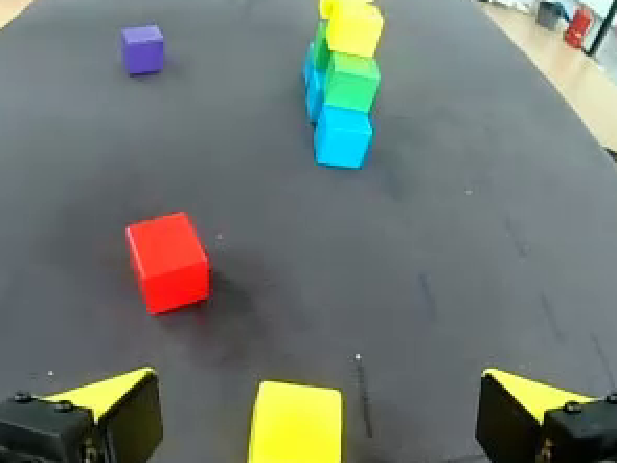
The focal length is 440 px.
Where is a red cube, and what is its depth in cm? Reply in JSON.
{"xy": [170, 262], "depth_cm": 17.5}
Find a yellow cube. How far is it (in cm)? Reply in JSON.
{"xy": [295, 420], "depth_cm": 14.2}
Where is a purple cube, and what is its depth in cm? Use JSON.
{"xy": [143, 42], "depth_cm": 30.0}
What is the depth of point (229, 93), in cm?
32.4
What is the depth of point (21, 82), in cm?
28.2
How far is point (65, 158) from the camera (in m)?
0.24
